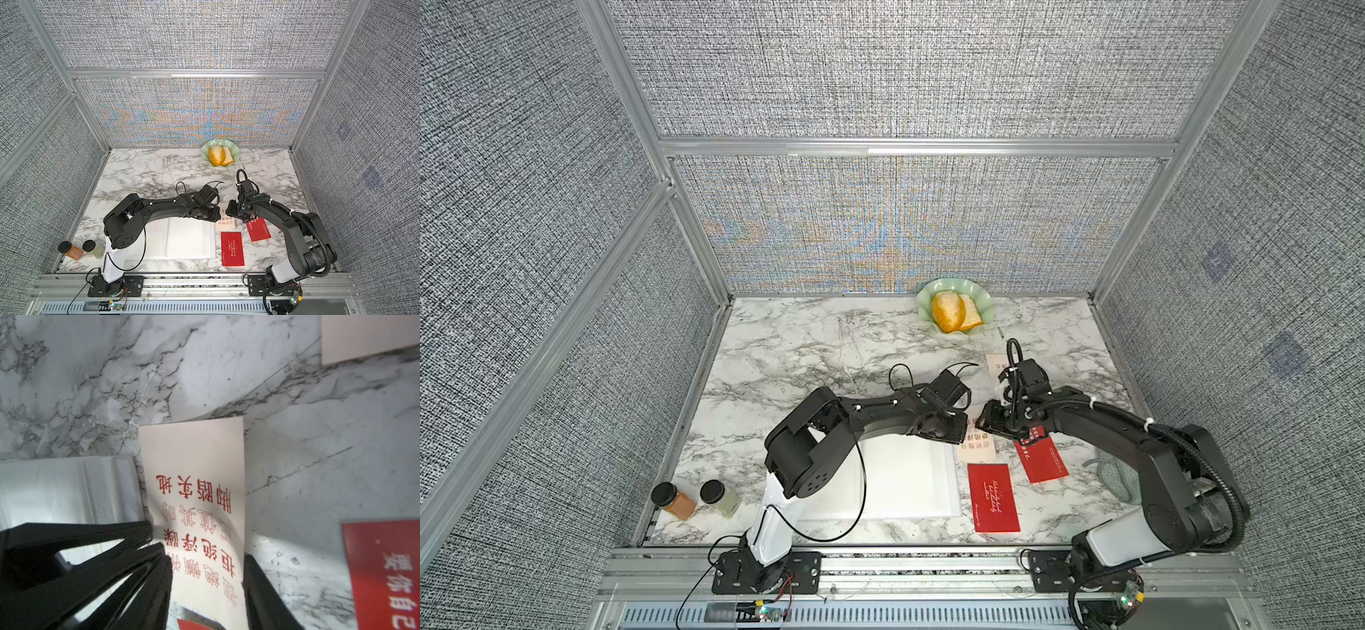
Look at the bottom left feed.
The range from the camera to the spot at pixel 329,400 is 8.4 centimetres.
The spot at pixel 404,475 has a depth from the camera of 7.9 centimetres.
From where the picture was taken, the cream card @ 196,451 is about 11.9 centimetres away.
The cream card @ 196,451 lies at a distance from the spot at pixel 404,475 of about 10.5 centimetres.
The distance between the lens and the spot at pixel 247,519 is 11.5 centimetres.
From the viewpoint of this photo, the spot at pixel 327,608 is 10.6 centimetres away.
